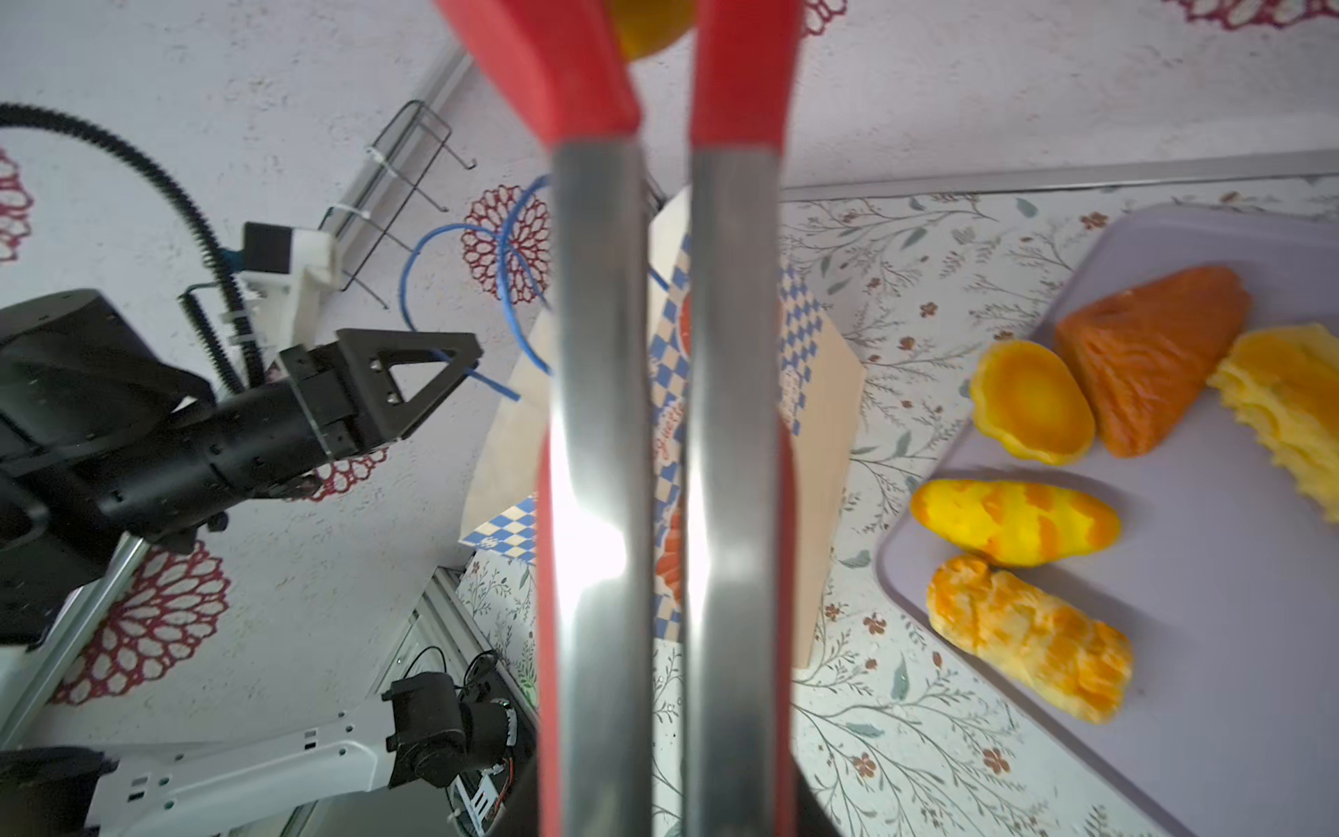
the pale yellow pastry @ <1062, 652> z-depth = 285 millimeters
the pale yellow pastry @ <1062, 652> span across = 56 millimeters
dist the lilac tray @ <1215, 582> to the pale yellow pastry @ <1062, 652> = 109 millimeters
